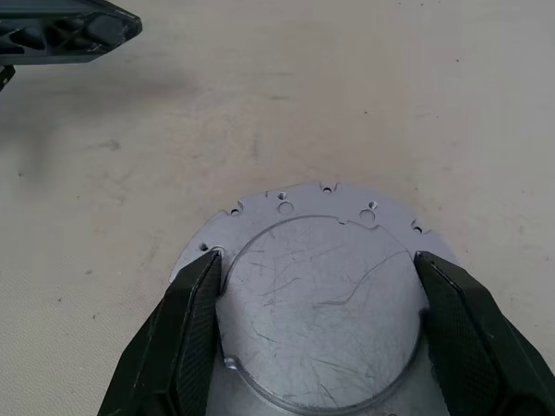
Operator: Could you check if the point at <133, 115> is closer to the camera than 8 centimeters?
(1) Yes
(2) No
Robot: 2
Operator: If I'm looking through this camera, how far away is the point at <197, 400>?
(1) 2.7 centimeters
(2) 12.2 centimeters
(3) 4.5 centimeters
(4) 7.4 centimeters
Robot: 4
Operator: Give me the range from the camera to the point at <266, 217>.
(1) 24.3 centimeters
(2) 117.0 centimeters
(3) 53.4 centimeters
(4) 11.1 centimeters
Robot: 4
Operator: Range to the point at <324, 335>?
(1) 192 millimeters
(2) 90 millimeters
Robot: 2
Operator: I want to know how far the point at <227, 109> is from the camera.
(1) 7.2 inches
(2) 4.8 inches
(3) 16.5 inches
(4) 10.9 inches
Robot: 1
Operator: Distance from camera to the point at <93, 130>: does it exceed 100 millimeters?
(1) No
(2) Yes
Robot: 2
